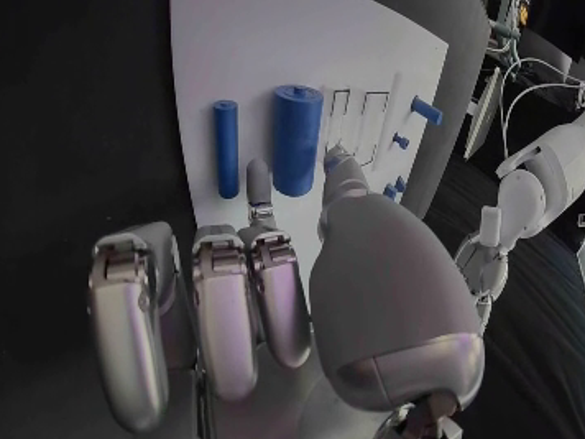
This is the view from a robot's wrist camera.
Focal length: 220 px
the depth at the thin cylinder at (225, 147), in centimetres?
12.1
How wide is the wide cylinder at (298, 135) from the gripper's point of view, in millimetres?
30
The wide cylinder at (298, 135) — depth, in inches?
5.5
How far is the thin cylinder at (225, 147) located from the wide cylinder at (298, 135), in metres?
0.046
